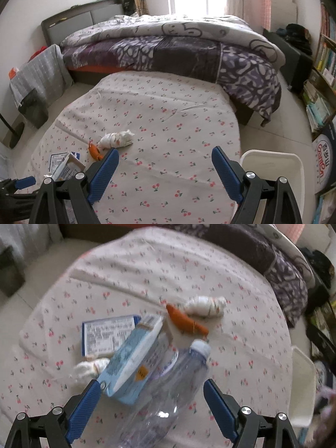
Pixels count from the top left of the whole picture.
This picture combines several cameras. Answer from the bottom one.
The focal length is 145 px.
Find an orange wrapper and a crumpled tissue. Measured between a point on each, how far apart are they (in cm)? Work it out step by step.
Orange wrapper: pixel (185, 321), depth ≈ 22.8 cm
Crumpled tissue: pixel (206, 305), depth ≈ 23.0 cm
Gap in the image plane ≈ 5.0 cm
Depth gap = 23.0 − 22.8 = 0.2 cm
Distance = √(gap in the image plane² + depth gap²) = √(5.0² + 0.2²) = 5.0 cm
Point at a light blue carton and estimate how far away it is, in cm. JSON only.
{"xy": [129, 361], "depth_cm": 15.8}
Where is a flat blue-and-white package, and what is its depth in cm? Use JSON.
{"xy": [106, 333], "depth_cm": 20.7}
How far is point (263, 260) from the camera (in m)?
0.335
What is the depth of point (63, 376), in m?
0.194
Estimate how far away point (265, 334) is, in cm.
25.6
